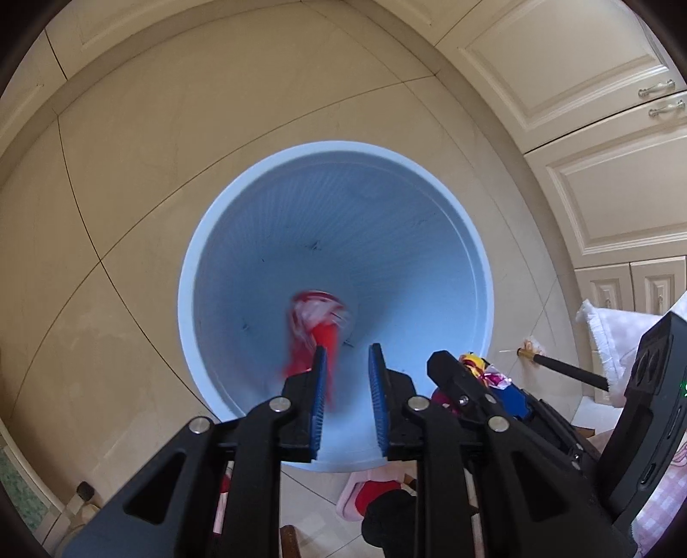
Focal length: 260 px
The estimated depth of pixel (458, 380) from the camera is 9.4 cm.
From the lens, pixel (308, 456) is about 6.4 cm away.
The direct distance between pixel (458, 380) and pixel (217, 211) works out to 12.3 cm.
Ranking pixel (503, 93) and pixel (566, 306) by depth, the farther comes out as pixel (566, 306).
